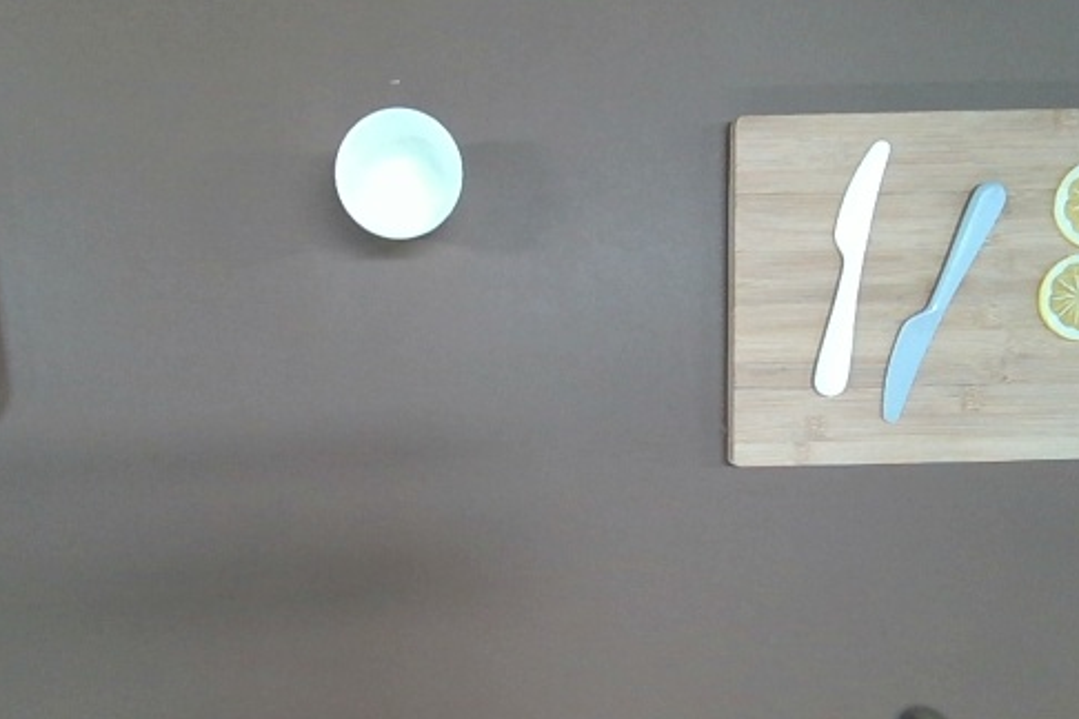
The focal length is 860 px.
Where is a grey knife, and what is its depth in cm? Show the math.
Pixel: (989, 198)
Edges: (884, 404), (993, 183)
Apparent span = √((993 - 884)² + (404 - 183)²) = 246 px
True span ≈ 16.2 cm
Depth = focal length · true span / apparent span = 860 · 16.2 / 246 = 56.6 cm
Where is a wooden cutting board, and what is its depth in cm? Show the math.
Pixel: (1009, 391)
Edges: (959, 113), (966, 459)
Apparent span = √((966 - 959)² + (459 - 113)²) = 346 px
True span ≈ 23.5 cm
Depth = focal length · true span / apparent span = 860 · 23.5 / 346 = 58.4 cm
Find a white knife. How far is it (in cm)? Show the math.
Pixel: (860, 198)
Edges: (824, 396), (870, 147)
Apparent span = √((870 - 824)² + (396 - 147)²) = 253 px
True span ≈ 16.9 cm
Depth = focal length · true span / apparent span = 860 · 16.9 / 253 = 57.4 cm
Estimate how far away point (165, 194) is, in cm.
59.1
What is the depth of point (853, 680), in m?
0.631
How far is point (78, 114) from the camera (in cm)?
58.4
